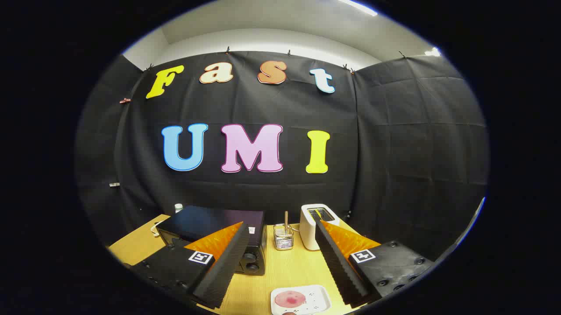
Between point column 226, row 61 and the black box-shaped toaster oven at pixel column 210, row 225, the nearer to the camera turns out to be the black box-shaped toaster oven at pixel column 210, row 225.
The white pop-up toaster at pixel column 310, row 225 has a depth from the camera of 45.7 cm.
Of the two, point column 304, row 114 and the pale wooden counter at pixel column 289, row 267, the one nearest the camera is the pale wooden counter at pixel column 289, row 267.
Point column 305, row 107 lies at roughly 88.9 cm from the camera.
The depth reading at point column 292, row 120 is 87.1 cm.
